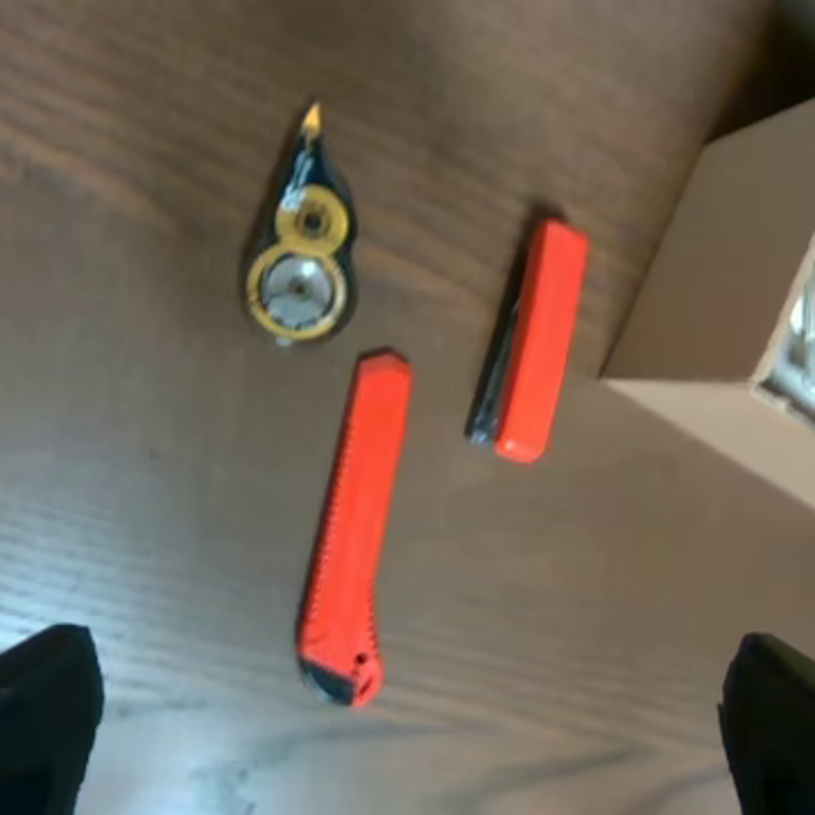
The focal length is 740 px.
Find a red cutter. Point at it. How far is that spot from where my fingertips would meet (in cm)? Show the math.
Where the fingertips would meet: at (399, 669), depth ≈ 9.5 cm
Red cutter: at (340, 655), depth ≈ 30.3 cm
Forward = object depth − fingertip depth = 30.3 − 9.5 = 20.8 cm
Right of the fingertips ≈ -2.6 cm
Down from the fingertips ≈ 6.8 cm
Straight-line distance = √(forward² + right² + down²) = √(20.8² + (-2.6)² + 6.8²) = 22.0 cm
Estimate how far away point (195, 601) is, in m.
0.30
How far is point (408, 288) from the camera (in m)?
0.32
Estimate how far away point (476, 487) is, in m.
0.34
